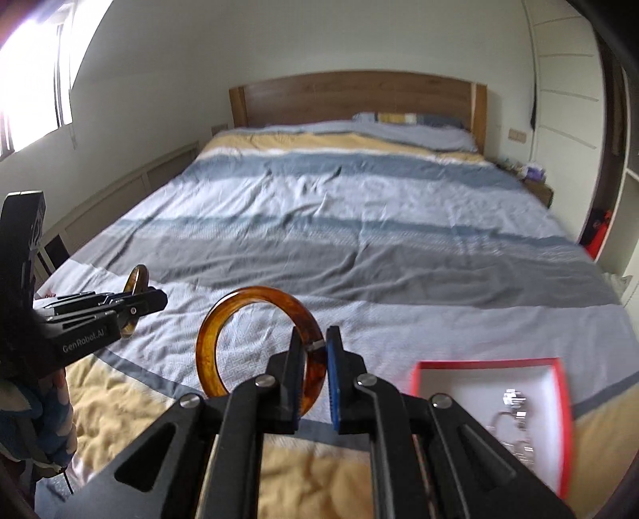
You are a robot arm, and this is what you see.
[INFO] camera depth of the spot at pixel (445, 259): 40 centimetres
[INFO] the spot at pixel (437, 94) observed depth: 116 centimetres
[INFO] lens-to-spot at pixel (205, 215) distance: 64 centimetres
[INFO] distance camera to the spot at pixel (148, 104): 115 centimetres
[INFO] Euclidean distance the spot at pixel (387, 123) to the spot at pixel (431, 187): 88 centimetres
